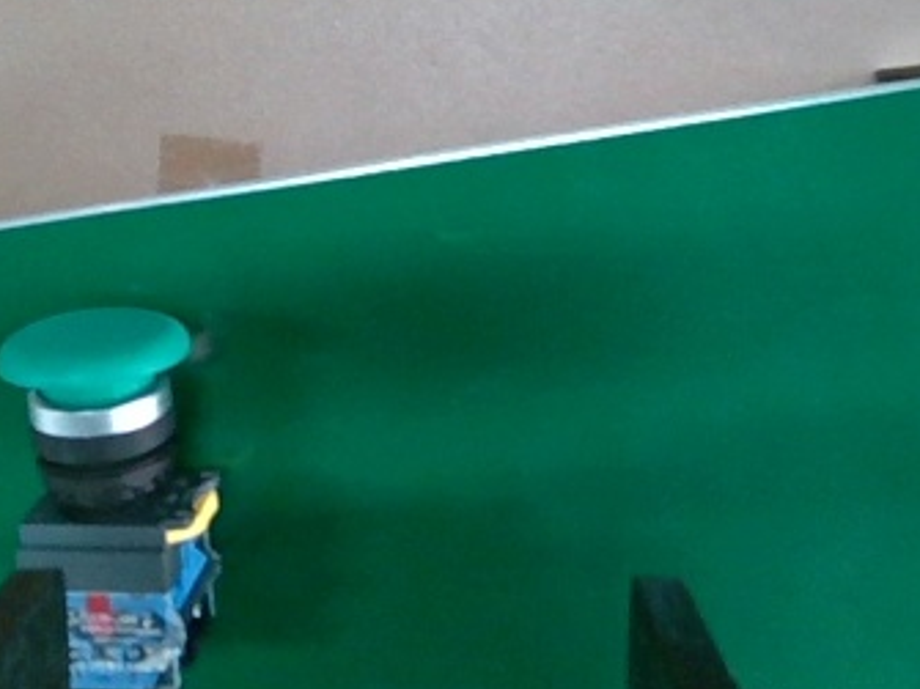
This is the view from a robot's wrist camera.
**Question:** Should someone who says the green-capped button at pixel column 86, row 358 appears left of the gripper in the wrist camera view be corrected?
(A) no
(B) yes
**Answer:** A

**Question:** Which side of the gripper, left or right, faces away from the green-capped button at pixel column 86, row 358 in the camera image?
(A) right
(B) left
**Answer:** A

